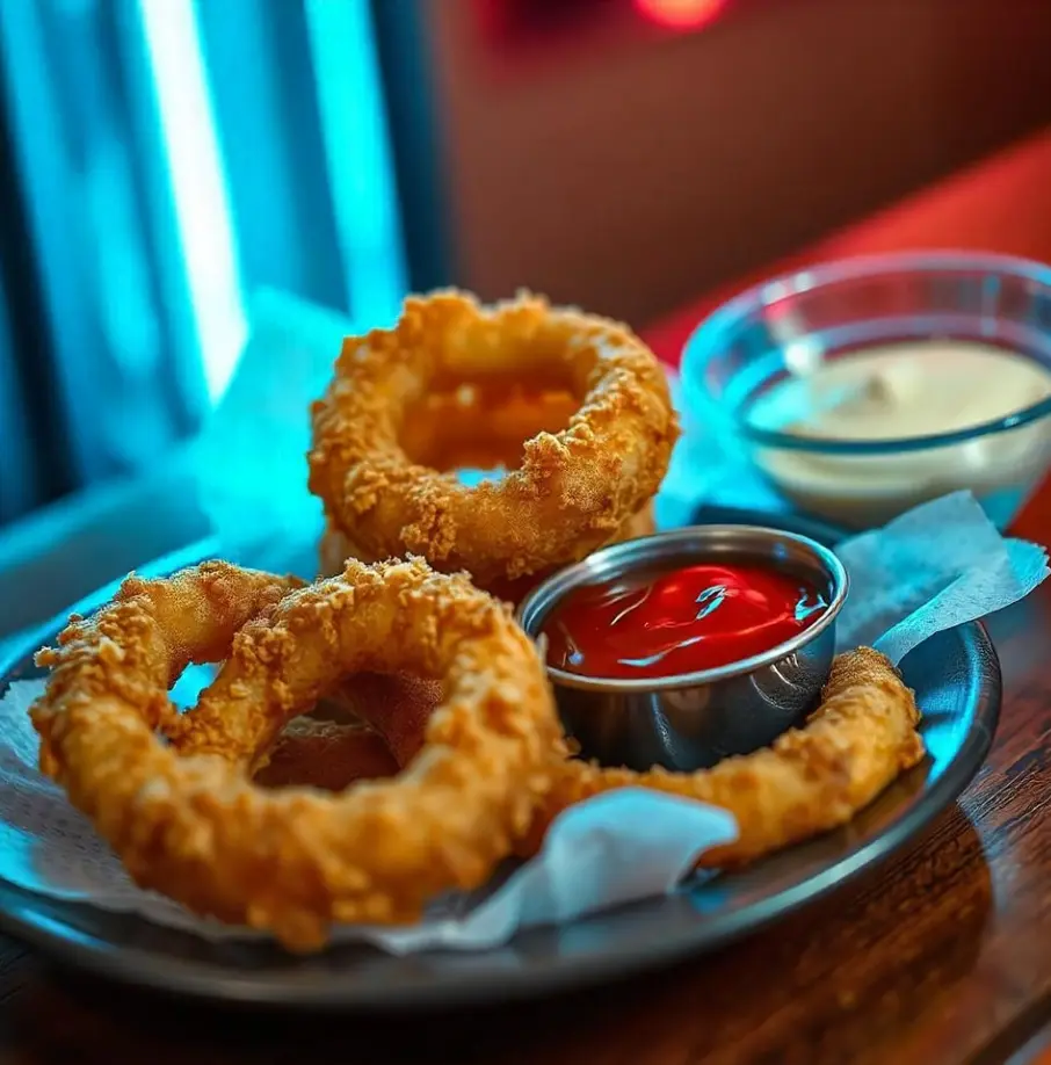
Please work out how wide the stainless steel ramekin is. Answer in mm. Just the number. 59
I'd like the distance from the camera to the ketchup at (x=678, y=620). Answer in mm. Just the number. 463
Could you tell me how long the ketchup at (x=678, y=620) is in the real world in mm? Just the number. 55
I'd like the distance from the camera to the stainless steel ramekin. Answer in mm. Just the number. 436
